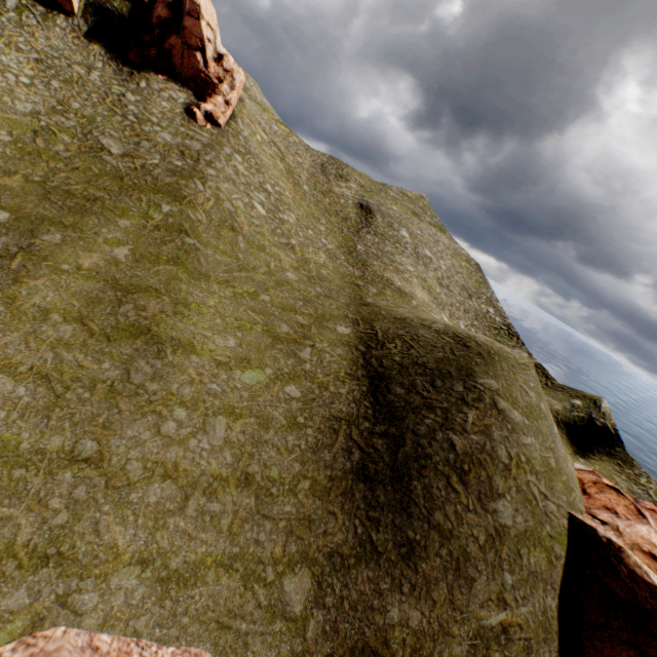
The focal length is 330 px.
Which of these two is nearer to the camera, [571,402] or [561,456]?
[561,456]

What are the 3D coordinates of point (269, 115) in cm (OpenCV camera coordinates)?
(-971, -3506, 5406)

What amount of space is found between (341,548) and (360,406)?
23.5 ft

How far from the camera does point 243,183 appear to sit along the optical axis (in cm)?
3109

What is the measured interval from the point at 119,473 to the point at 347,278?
978 inches

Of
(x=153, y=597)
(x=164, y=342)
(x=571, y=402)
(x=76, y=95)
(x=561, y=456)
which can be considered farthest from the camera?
(x=571, y=402)

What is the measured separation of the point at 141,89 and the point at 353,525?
39976 millimetres

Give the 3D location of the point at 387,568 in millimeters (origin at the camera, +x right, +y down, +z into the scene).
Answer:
(2603, 10569, 14484)

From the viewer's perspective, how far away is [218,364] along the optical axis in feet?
59.1

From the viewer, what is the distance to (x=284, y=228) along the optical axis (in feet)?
105

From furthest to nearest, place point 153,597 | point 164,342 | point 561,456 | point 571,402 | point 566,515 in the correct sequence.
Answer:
point 571,402
point 561,456
point 566,515
point 164,342
point 153,597

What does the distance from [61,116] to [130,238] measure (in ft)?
43.1

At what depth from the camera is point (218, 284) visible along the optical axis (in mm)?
22000

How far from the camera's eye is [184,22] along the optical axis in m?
31.7

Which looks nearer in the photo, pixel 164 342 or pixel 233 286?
pixel 164 342

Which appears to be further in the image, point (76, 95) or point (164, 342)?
point (76, 95)

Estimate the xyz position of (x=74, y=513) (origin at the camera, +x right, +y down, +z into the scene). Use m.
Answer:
(-9.10, 6.64, 11.77)

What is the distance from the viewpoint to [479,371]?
21.0 meters

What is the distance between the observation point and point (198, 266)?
22016mm

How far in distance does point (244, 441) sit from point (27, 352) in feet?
33.2

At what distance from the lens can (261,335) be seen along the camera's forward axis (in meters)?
21.0

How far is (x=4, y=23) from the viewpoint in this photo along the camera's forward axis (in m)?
25.5

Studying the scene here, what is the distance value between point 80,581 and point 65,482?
10.9ft
